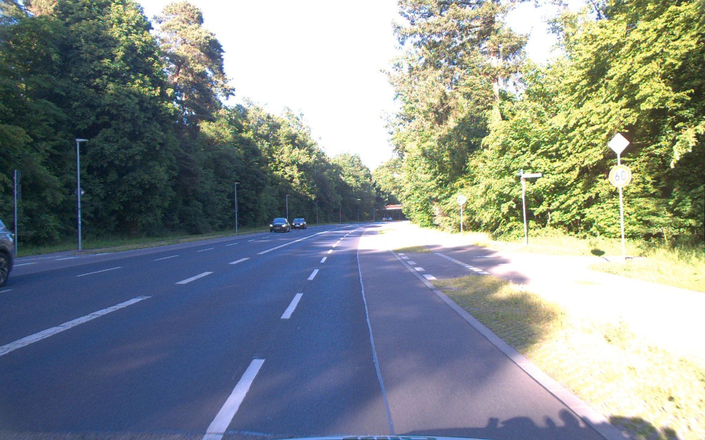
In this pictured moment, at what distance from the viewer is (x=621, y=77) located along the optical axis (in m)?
24.3

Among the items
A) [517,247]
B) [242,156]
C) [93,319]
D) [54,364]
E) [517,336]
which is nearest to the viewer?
[54,364]

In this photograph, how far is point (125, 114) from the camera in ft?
117

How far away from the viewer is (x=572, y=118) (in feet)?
82.9

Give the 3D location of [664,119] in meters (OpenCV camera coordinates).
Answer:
(13.82, -4.16, 26.78)

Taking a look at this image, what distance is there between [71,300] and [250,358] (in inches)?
235

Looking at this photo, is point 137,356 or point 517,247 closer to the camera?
point 137,356

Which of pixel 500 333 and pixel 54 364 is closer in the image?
pixel 54 364

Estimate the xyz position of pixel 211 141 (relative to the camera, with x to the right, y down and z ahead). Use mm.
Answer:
(-18039, -8836, 72949)

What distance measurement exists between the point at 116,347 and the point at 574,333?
572 cm

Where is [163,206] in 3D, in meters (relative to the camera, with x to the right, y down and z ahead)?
(-14.94, -0.70, 45.45)

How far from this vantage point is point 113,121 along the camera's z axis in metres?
36.5

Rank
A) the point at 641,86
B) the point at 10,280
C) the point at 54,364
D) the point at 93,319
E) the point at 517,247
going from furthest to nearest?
the point at 517,247 > the point at 641,86 > the point at 10,280 > the point at 93,319 > the point at 54,364

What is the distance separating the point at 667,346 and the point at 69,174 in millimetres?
32619

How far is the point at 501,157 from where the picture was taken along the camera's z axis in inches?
1254

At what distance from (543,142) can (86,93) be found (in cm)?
2627

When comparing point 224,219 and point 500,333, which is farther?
point 224,219

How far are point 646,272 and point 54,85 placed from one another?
31637 millimetres

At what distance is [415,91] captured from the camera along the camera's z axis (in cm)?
4124

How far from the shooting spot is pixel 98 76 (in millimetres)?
35399

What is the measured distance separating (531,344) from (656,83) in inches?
740

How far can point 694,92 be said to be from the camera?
2607cm

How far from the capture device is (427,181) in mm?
52458
